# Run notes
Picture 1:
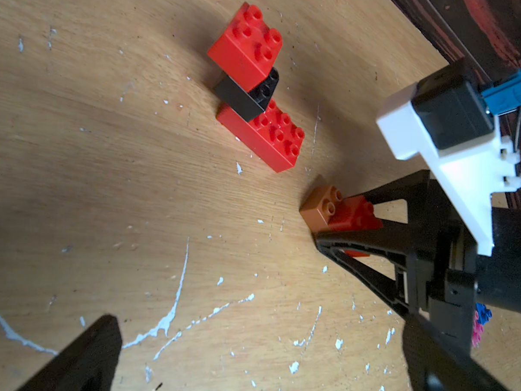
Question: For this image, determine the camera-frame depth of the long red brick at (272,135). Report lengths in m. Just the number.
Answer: 0.206

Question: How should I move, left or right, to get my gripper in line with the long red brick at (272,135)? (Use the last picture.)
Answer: right

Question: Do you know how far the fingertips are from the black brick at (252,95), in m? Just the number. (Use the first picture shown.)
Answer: 0.124

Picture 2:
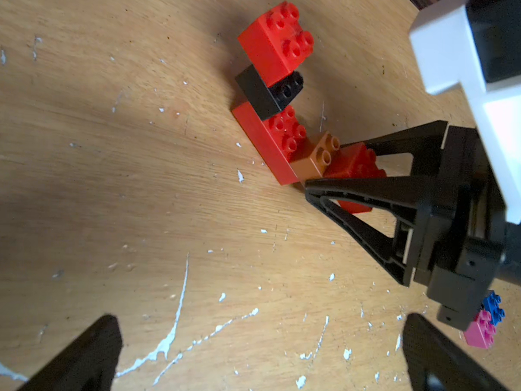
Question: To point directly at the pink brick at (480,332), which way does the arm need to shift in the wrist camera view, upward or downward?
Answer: down

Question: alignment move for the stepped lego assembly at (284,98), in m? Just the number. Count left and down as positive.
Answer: -0.019, -0.040

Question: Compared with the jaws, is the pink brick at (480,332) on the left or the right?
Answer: right

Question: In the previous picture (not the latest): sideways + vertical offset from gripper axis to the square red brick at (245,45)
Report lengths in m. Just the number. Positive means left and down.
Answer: 0.005, -0.071

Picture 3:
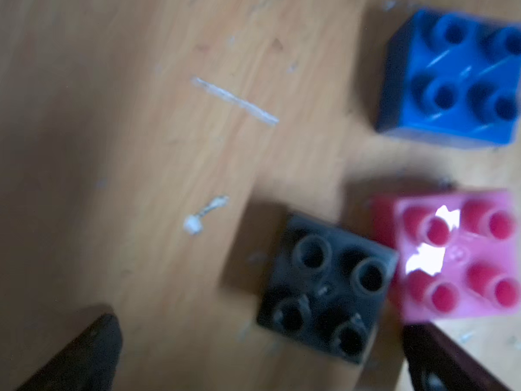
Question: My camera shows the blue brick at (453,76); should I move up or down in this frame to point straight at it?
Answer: up

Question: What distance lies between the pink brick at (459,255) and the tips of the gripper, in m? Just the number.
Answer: 0.064

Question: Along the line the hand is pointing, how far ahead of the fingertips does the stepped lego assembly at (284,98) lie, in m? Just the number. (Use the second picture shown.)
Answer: 0.116

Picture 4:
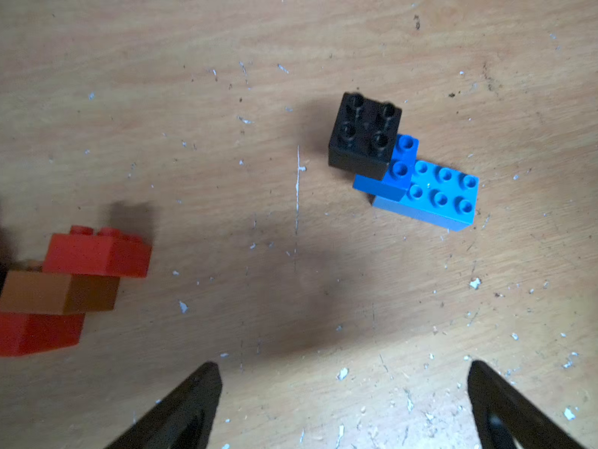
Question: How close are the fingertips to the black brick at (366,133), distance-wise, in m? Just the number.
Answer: 0.101

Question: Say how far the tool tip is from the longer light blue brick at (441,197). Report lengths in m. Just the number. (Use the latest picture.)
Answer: 0.114

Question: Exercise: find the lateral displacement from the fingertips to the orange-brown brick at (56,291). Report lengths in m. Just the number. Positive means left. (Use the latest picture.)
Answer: 0.141

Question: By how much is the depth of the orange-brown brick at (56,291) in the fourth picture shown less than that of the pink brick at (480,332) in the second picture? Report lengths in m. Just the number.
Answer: 0.202

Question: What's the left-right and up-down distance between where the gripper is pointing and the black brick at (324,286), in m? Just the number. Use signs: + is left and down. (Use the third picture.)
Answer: -0.019, -0.023

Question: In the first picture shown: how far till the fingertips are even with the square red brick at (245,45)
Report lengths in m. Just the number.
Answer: 0.105

